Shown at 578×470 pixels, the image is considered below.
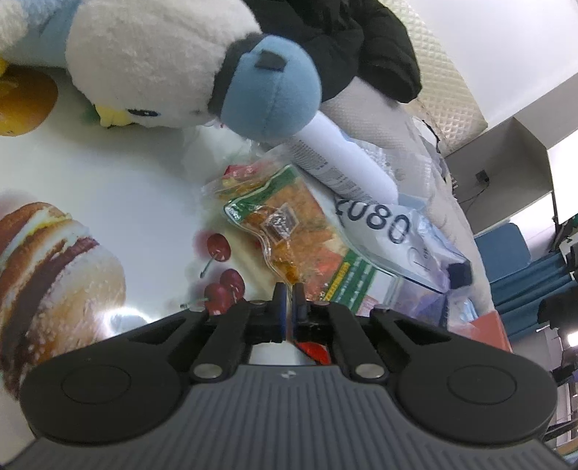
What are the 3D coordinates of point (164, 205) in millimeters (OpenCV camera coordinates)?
(-74, -17, 151)

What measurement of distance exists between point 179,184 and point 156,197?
2.0 centimetres

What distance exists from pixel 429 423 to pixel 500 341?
0.294 meters

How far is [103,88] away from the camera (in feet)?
0.332

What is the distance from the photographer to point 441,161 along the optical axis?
1036 millimetres

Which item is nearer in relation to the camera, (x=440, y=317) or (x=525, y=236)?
(x=440, y=317)

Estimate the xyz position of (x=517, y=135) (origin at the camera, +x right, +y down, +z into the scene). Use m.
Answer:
(1.640, -0.692, 1.350)

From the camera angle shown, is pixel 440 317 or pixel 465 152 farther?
pixel 465 152

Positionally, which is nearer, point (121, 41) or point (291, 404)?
point (291, 404)

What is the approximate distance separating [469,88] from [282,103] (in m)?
1.901

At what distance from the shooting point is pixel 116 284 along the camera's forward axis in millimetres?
112

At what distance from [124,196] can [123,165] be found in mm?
22

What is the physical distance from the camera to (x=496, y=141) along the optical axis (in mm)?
1450

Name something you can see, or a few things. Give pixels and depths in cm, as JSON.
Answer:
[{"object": "green-striped packet", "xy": [290, 234], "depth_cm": 18.4}]

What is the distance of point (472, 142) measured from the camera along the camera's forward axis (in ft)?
4.955

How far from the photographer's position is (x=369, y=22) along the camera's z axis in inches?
16.18

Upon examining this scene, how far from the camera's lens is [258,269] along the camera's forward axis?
0.179m

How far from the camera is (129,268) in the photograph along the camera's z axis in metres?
0.121
